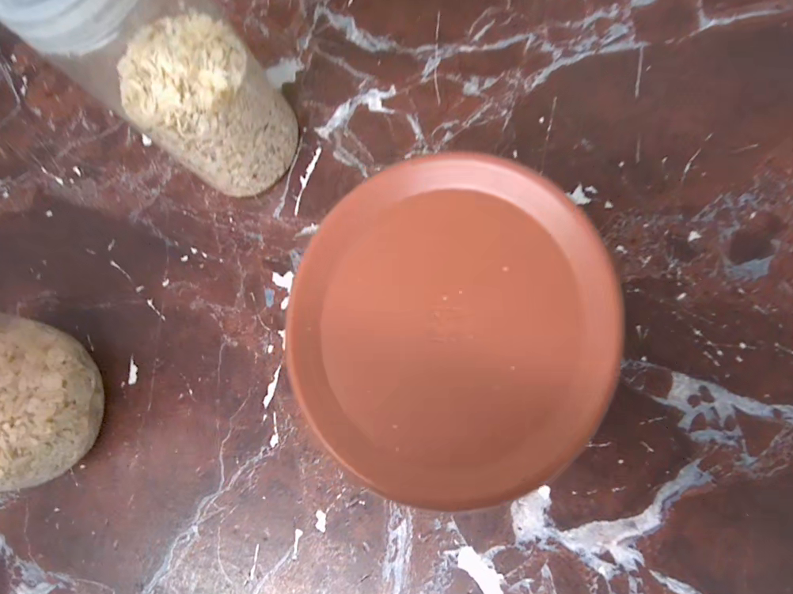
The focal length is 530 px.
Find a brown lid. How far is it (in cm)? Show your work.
Pixel: (457, 303)
Opposite edges: (289, 313), (620, 350)
Span in the image = sqrt((620 - 289)**2 + (350 - 313)**2) = 333 px
Real span ~ 8.0 cm
Depth = focal length * real span / span in the image = 530 * 8.0 / 333 = 12.7 cm
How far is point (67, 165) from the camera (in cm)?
28.5
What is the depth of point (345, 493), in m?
0.24
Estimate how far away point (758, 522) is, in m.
0.21
